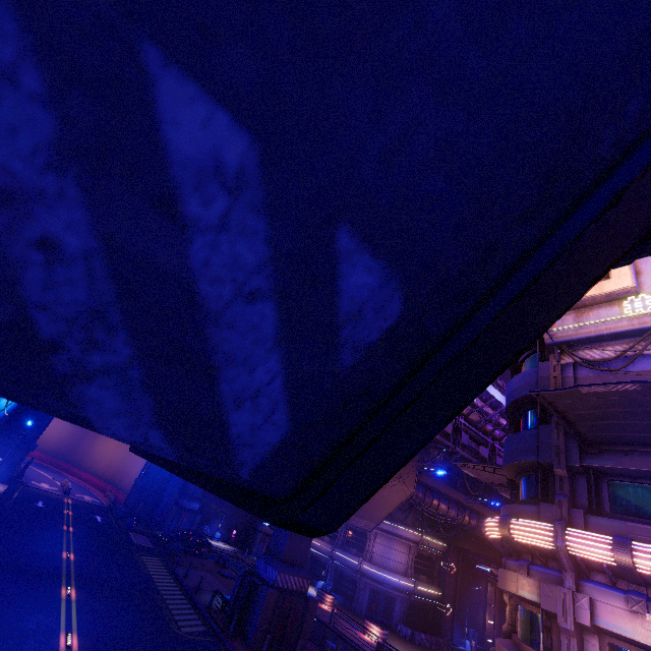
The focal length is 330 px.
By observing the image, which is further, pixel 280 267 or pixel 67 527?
pixel 67 527

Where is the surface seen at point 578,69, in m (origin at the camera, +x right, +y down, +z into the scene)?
(0.49, -0.50, 0.64)

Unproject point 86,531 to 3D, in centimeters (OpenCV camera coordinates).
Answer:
(-2111, 1823, 2881)

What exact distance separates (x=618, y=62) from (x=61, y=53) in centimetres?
99

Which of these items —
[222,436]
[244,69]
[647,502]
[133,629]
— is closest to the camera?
[244,69]

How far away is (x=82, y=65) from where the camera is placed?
19.1 inches

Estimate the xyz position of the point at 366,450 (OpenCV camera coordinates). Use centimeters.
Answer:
(11, 33, 86)

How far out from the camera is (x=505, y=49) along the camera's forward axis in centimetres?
59

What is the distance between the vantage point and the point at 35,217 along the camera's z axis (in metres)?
0.55

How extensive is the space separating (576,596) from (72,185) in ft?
51.1

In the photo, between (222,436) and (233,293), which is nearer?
(233,293)

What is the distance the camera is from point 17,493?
3259 centimetres

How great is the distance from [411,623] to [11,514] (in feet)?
127

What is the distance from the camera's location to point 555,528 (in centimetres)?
1095

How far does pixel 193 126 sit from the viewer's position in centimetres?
54

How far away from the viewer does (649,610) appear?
30.1 feet

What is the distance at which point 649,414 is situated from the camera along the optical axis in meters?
9.66

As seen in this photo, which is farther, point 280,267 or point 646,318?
point 646,318

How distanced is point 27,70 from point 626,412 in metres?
13.8

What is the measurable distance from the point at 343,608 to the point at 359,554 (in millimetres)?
5122

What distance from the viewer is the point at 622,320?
12.7 meters

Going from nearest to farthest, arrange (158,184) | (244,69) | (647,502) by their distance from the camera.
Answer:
(244,69) → (158,184) → (647,502)

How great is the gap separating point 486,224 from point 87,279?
0.83 m
